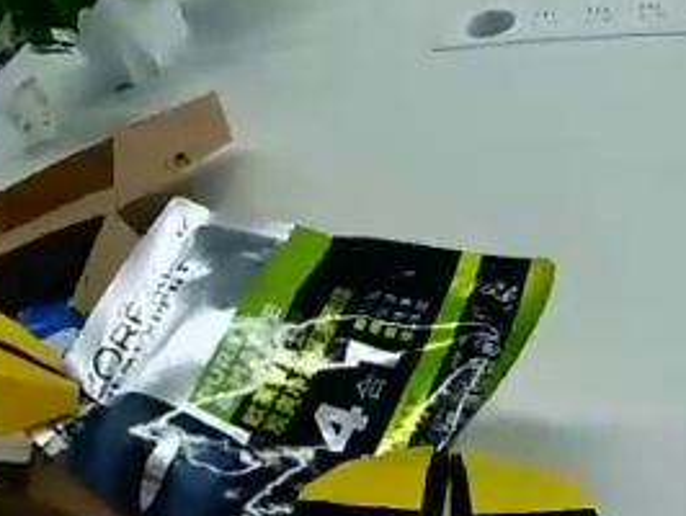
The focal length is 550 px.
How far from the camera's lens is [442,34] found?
413mm

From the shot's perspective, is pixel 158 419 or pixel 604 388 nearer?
pixel 158 419

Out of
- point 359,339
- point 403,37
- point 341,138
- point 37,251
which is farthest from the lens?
point 403,37

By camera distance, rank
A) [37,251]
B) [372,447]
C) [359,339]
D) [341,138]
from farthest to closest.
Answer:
[341,138]
[37,251]
[359,339]
[372,447]

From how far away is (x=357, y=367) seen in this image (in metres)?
0.15

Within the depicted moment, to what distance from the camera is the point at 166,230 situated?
20.9 centimetres

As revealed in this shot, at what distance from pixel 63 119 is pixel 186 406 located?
699 mm

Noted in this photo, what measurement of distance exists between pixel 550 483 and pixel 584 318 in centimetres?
14.5

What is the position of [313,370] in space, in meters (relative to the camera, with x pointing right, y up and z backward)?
(-0.009, -0.032, -0.153)

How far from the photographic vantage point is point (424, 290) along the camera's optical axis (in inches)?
6.15

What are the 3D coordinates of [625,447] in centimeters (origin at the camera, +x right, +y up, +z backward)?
(10.4, -7.6, -17.9)

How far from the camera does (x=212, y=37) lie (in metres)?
0.63

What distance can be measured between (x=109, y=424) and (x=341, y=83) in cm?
33.3

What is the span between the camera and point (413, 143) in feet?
1.11

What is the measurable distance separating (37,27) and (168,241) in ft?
1.76

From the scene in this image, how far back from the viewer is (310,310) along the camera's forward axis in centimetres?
16.6

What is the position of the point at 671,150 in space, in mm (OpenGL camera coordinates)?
(174, 55, -248)

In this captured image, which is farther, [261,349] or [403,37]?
[403,37]

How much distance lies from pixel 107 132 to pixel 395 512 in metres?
0.61

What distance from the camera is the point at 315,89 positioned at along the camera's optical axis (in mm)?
436

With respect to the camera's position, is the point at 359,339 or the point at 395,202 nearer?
the point at 359,339

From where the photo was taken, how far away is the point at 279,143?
0.41 metres

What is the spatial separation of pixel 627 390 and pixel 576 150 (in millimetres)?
145
